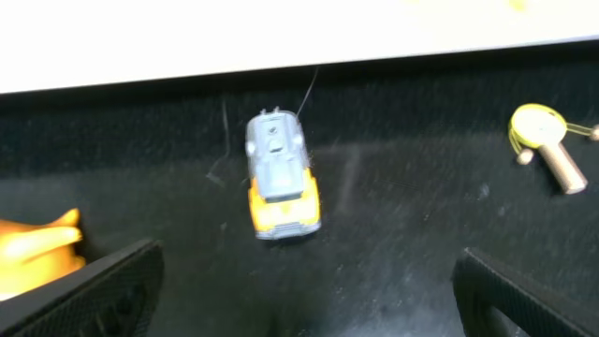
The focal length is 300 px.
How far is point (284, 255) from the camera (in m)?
0.28
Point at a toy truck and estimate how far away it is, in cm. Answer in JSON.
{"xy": [284, 190], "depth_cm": 24.2}
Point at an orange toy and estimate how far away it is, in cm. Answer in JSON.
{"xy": [38, 257], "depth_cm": 24.4}
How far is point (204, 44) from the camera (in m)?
0.28
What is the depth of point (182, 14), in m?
0.31
